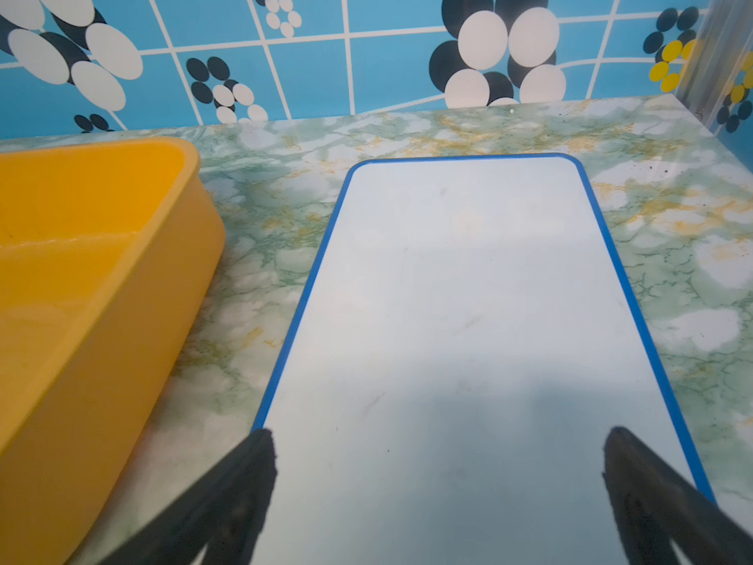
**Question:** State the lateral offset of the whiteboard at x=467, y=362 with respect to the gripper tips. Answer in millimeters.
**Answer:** right: 23 millimeters

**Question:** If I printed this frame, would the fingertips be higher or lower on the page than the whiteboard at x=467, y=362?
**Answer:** lower

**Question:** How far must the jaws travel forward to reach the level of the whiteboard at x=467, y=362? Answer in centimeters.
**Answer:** 8.1 centimeters

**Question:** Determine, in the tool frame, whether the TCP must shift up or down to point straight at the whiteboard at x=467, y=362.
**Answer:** down

